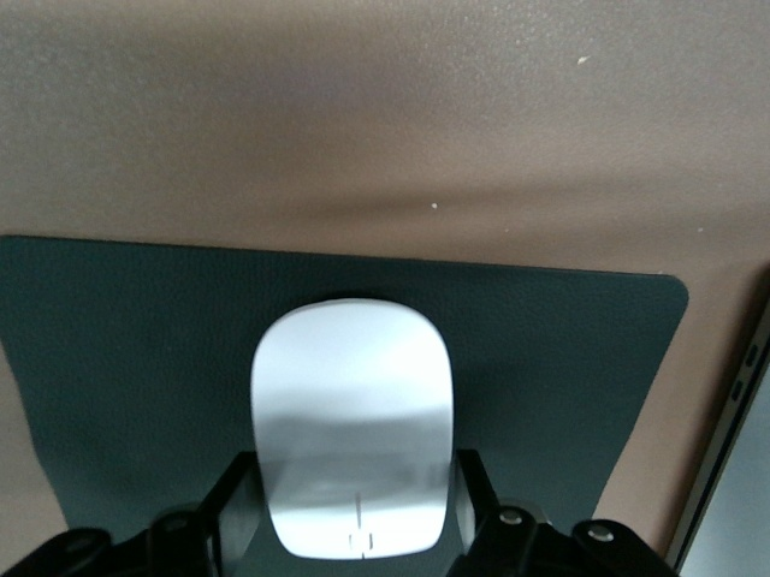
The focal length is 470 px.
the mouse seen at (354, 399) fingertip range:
1.8 in
